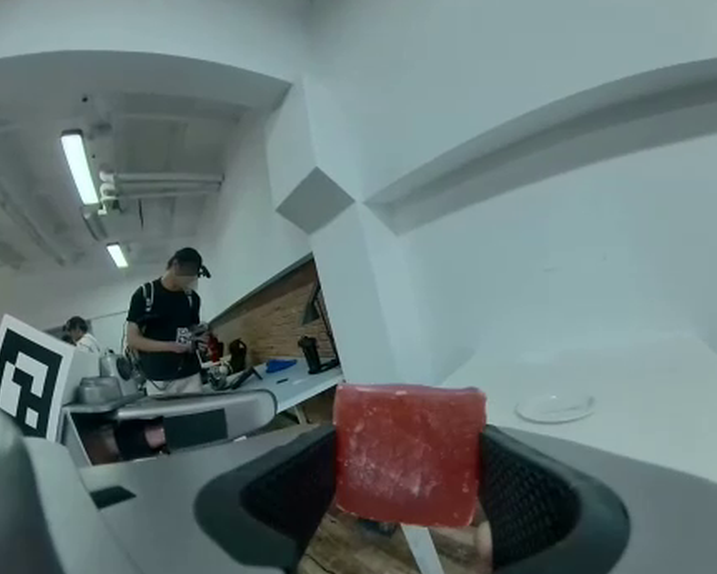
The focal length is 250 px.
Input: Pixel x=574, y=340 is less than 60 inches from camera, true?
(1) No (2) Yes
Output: 2
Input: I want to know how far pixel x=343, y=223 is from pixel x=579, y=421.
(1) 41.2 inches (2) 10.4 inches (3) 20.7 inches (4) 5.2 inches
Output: 1
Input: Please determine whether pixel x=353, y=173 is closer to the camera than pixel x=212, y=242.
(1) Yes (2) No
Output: 1
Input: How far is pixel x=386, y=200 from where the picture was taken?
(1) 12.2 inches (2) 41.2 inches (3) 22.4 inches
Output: 2
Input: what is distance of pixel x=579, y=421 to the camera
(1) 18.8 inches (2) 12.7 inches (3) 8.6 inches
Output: 2
